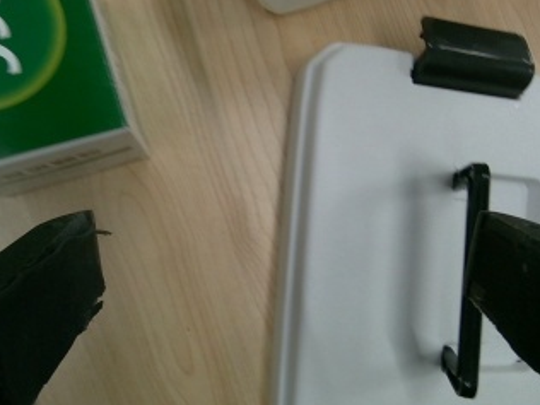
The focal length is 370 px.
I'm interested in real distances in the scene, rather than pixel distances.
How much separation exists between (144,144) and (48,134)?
2.96 inches

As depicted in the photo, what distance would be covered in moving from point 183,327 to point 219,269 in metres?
0.036

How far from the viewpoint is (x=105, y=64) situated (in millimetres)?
119

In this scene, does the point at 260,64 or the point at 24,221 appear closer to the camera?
the point at 24,221

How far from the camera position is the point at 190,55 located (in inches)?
7.91

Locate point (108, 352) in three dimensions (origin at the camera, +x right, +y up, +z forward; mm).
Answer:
(-84, -78, 188)

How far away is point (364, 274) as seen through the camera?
0.195 metres

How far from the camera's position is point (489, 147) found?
0.213 meters

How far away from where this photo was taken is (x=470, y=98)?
0.688 ft

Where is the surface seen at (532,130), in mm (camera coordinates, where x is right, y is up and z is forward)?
(150, 41, 219)

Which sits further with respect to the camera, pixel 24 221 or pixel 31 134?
pixel 24 221

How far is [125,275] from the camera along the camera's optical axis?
0.191 metres

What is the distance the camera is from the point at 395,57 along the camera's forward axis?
0.654ft

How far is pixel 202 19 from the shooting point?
0.203 meters

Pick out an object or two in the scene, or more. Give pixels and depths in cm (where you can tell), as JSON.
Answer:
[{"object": "flat white lid", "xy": [438, 253], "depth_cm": 20.6}, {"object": "black wire handle", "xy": [470, 325]}, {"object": "black clip", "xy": [474, 55], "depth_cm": 19.7}]

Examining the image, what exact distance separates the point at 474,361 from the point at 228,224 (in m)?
0.134

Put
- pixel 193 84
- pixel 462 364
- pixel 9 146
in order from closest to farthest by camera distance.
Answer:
pixel 9 146 → pixel 462 364 → pixel 193 84

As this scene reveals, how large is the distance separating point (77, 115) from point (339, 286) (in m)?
0.142
